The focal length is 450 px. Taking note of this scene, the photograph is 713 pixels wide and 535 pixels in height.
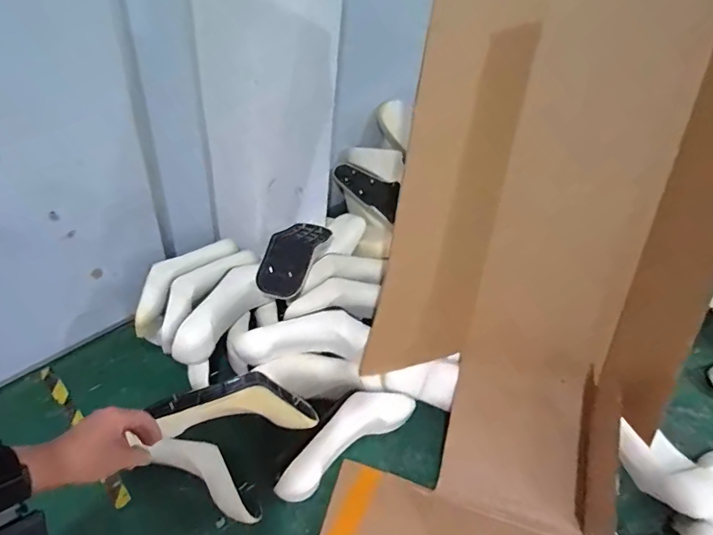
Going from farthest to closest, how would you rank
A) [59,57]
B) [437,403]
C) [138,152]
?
1. [437,403]
2. [138,152]
3. [59,57]

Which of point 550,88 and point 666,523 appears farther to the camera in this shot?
point 550,88

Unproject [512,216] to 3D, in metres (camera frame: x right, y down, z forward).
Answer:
(0.658, -0.220, 1.980)

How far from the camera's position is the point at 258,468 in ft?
4.104

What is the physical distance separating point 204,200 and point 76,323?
0.645 metres

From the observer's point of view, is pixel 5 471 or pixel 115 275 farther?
pixel 115 275

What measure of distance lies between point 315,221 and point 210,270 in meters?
0.505

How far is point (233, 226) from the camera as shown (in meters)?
1.764

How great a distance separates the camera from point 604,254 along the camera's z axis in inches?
71.23

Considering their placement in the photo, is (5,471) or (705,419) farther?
(705,419)

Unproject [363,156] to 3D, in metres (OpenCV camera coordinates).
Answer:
(0.028, -0.554, 2.247)

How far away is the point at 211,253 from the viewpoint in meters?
1.635

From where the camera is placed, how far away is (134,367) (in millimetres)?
1642

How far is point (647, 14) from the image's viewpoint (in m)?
1.559

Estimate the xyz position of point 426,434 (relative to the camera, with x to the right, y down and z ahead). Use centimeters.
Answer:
(22.5, 54.8, 150.0)

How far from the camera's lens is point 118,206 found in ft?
4.696

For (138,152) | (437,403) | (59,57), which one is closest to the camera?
(59,57)

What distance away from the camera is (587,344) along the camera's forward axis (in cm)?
176.3

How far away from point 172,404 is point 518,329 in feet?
4.489

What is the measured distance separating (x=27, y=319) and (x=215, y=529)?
3.125 feet

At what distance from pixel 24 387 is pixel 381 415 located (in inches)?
48.33

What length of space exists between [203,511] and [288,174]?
1.158 m

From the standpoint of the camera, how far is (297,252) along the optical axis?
1549 millimetres
